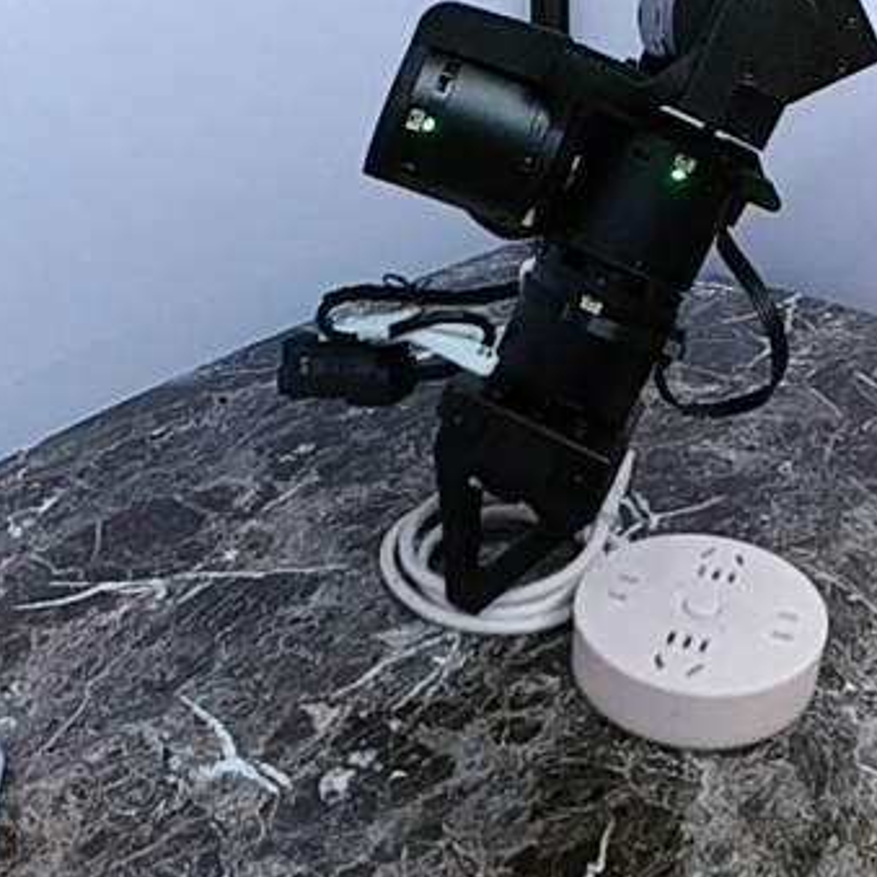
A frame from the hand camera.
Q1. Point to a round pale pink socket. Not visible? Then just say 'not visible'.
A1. (699, 640)

